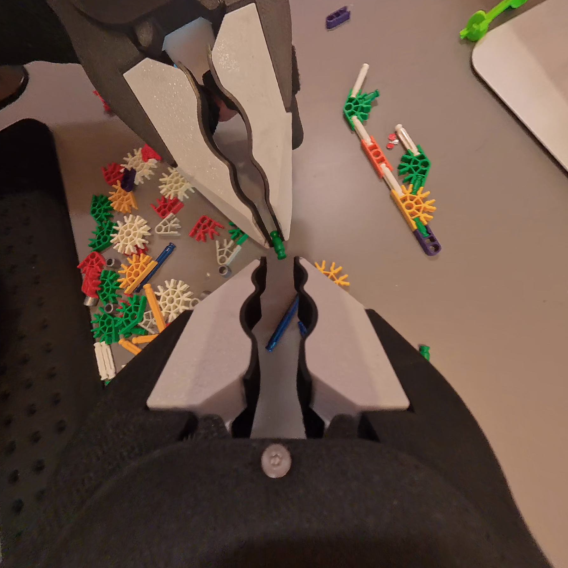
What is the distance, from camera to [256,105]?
11.9 centimetres

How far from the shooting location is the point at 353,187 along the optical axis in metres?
0.219

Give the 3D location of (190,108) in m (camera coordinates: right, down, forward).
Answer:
(-0.044, -0.081, 0.117)

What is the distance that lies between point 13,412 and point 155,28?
0.291 metres

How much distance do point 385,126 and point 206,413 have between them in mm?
258

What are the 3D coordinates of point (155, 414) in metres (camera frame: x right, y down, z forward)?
(-0.031, 0.031, 0.060)

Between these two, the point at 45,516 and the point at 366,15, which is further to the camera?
the point at 366,15

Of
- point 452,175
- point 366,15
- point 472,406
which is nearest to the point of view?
point 472,406

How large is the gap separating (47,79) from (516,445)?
1.918 ft

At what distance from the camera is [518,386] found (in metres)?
0.172

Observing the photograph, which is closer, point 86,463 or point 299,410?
point 86,463

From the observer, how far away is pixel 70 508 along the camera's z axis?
1.78 inches

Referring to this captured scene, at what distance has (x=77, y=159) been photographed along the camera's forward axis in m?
0.276

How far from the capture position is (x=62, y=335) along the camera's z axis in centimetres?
21.5

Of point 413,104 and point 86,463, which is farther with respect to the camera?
point 413,104

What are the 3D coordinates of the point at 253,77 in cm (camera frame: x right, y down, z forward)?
(-1.4, -9.3, 11.4)

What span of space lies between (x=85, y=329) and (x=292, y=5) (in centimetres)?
38.5

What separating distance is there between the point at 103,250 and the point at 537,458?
376 millimetres

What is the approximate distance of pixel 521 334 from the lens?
0.584 ft

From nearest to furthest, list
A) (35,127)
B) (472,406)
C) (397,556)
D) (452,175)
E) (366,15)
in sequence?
(397,556), (472,406), (452,175), (366,15), (35,127)

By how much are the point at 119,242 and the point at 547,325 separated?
34.6cm

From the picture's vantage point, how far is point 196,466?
0.157 feet

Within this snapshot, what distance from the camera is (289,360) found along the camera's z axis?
20.0 cm
